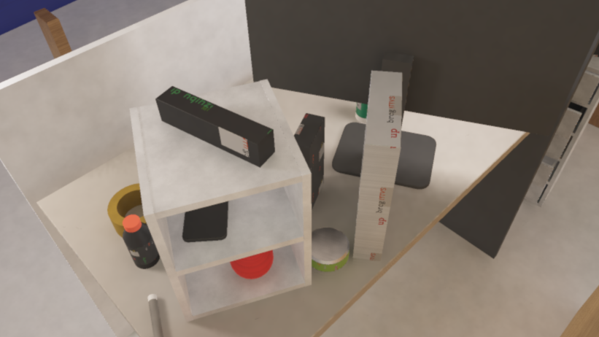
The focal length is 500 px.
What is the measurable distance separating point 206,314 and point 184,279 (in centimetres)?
7.6

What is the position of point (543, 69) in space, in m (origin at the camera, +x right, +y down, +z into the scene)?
(0.433, -0.175, 0.882)

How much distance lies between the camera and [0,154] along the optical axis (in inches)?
40.33

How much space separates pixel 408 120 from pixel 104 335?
1.254 meters

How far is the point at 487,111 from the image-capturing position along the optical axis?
98.0 centimetres

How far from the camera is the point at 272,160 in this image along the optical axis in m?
0.721

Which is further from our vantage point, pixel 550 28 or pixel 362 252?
pixel 362 252

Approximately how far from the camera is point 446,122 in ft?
4.012

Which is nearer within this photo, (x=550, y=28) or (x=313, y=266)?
(x=550, y=28)

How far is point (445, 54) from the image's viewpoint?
0.917 metres

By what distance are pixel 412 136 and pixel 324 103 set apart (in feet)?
0.812

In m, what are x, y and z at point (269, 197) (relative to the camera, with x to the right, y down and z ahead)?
(-0.052, 0.050, 0.864)

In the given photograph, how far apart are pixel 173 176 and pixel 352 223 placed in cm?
43.9

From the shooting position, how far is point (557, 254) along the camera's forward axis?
1885mm

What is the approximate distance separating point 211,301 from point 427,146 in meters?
0.600

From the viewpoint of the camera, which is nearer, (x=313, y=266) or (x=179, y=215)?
(x=179, y=215)

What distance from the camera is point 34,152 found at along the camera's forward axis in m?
1.078

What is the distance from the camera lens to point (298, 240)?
810 mm

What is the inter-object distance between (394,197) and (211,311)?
0.447 m

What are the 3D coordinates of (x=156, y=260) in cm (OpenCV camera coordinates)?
(-27.6, 17.7, 95.8)

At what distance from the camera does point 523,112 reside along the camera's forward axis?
0.957m
